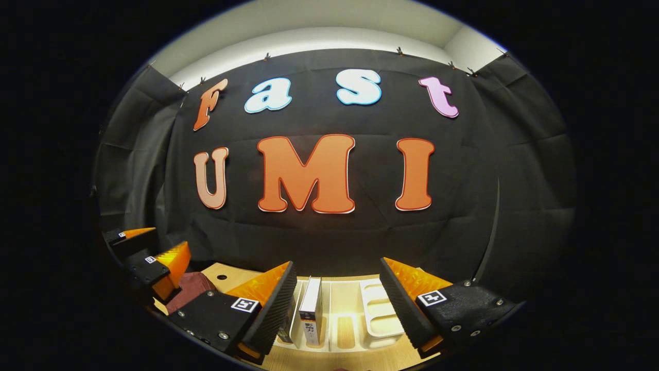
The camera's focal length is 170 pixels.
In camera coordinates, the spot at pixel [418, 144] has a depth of 56.0 centimeters.
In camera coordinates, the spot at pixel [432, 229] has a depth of 60.7 centimeters.
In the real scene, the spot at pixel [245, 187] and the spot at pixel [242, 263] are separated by 44.8 centimeters, point to point.
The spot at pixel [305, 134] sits 59.1 centimeters from the camera.
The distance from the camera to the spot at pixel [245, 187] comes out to 61.5 centimeters.
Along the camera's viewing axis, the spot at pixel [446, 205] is 58.4 centimeters out.
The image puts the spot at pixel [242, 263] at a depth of 67.9 centimeters.
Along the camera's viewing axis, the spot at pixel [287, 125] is 59.7 centimeters out.
